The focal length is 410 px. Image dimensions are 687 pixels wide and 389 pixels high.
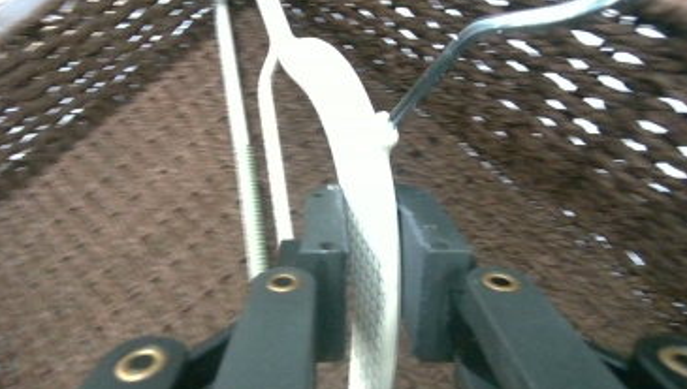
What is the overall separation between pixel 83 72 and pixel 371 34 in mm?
181

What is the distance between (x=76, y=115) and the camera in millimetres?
257

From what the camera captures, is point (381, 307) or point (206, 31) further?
point (206, 31)

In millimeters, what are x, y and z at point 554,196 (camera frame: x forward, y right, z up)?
(179, 91, -1)

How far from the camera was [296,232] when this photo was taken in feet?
0.67

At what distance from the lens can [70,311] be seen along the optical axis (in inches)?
8.38

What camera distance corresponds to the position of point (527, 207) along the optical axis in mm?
189

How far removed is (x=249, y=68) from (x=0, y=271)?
187mm

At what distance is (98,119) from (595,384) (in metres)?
0.29

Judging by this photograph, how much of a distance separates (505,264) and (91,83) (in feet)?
0.86

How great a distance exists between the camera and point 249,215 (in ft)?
0.70

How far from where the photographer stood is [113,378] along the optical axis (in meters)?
0.05

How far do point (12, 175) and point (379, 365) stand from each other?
273 mm

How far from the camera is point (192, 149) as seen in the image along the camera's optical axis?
9.37 inches

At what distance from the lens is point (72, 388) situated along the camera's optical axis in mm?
198

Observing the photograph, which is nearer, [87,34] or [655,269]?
[655,269]

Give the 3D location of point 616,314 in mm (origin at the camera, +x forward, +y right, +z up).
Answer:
(169, 112, -49)

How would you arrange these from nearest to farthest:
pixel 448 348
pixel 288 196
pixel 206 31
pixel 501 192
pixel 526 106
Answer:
pixel 448 348
pixel 526 106
pixel 501 192
pixel 288 196
pixel 206 31

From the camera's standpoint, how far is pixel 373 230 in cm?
9.4

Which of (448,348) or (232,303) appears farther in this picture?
(232,303)

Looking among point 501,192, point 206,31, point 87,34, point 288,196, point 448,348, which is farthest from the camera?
point 206,31

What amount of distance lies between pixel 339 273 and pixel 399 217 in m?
0.02

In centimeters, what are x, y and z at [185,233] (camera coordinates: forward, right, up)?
(21.8, -8.5, -2.1)
